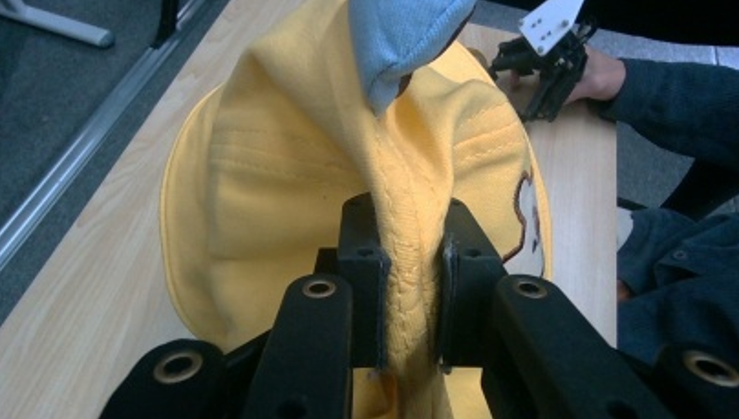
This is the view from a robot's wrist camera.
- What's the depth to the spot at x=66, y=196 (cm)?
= 117.4
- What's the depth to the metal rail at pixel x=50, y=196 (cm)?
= 116.2
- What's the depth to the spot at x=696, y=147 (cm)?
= 51.7
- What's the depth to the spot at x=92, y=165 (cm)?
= 123.2
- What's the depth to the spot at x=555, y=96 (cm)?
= 47.1
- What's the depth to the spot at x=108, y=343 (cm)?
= 38.6
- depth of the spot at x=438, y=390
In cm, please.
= 8.7
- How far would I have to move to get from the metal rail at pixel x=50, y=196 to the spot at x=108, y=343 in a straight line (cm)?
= 105.4
